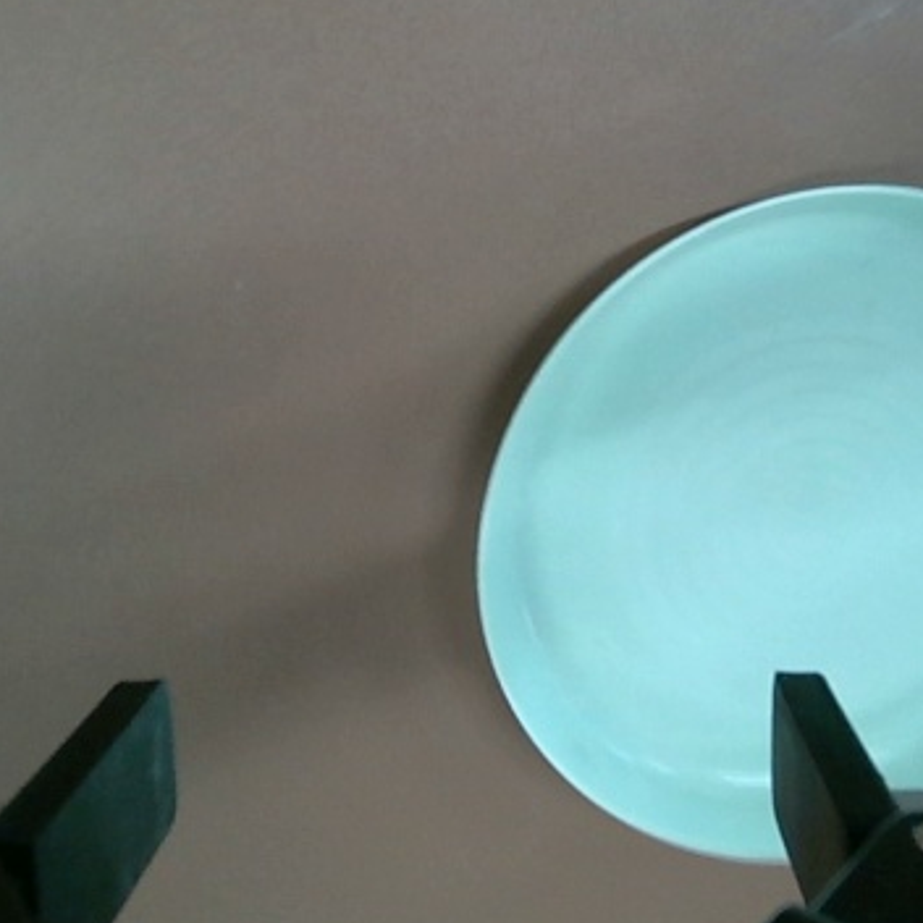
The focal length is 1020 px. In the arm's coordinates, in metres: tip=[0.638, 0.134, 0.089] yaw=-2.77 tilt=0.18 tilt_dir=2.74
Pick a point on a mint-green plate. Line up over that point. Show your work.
Mint-green plate: pixel (850, 439)
Going straight down, the gripper lands at: (450, 482)
Error right in the image ≈ 0.106 m
Error up in the image ≈ 0.004 m
Image right, in the arm's axes = (cos(yaw), sin(yaw)) = (cos(-2.77), sin(-2.77)) = (-0.932, -0.363)
Image up, in the arm's axes = (-sin(yaw), cos(yaw)) = (0.363, -0.932)
Move = error right · image right + error up · image up = 0.106 · (-0.932, -0.363) + 0.004 · (0.363, -0.932) = (-0.097, -0.042) m
Goal = tip + move = (0.638, 0.134) + (-0.097, -0.042) = (0.541, 0.092) m
Distance to move = √((-0.097)² + (-0.042)²) = 0.106 m
Already lined up (within 0.02 m)? 0.106 ≥ 0.02, so no
